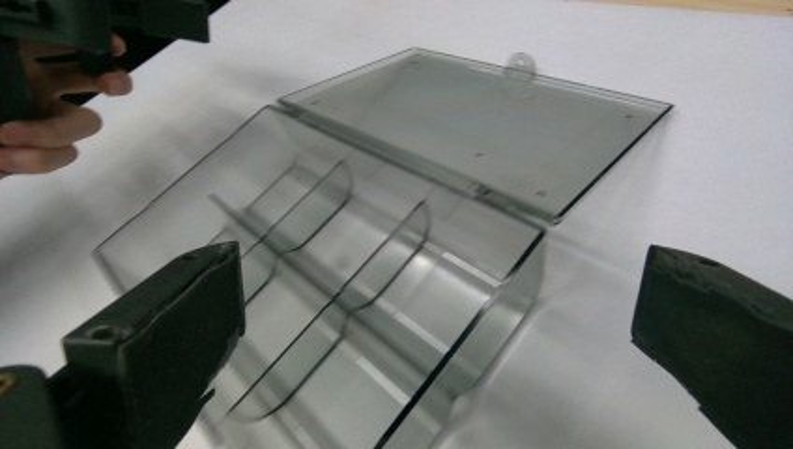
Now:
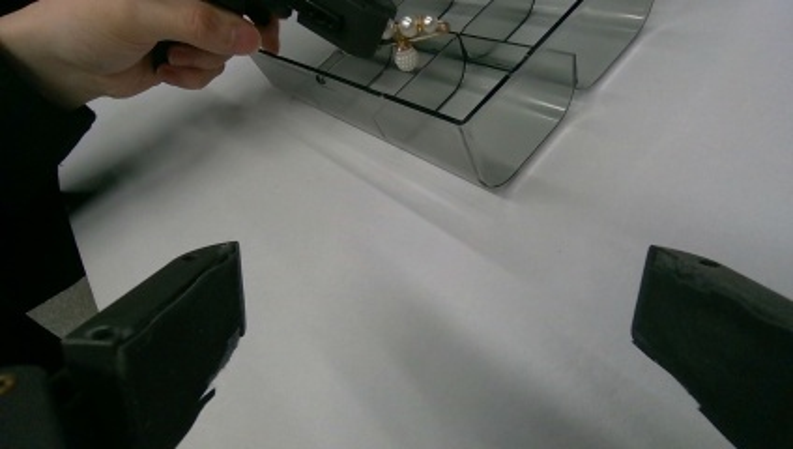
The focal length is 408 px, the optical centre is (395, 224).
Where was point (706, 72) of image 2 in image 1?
[591, 389]
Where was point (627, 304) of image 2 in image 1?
out of view
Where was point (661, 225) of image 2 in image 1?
out of view
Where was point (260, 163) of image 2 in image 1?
hidden
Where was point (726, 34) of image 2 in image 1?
[612, 335]
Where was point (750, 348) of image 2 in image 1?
on the gripper
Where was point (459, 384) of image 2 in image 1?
out of view
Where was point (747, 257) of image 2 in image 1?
out of view
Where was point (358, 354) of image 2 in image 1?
out of view
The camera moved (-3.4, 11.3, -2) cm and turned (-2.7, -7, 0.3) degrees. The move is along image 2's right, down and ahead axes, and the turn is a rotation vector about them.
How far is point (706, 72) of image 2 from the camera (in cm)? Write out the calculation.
Match in image 1: (591, 389)
Lens distortion: small
With the camera's turn undone = (591, 389) rotated by (2.7, 7, -0.3) degrees = (653, 376)
Shift in y = 376 − 72 = 304 px
Pixels from centre = 376 − 224 = 152 px
Depth = (focal length × move down − pixels from centre × move ahead) / shift = (408 × 11.3 − 152 × (-2)) / 304 = (4610.4 − (-304)) / 304 = 4914.4 / 304 = 16.2 cm
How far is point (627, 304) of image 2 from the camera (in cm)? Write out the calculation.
Match in image 1: out of view, so can't triangulate
Estimated depth ≈ 12.4 cm
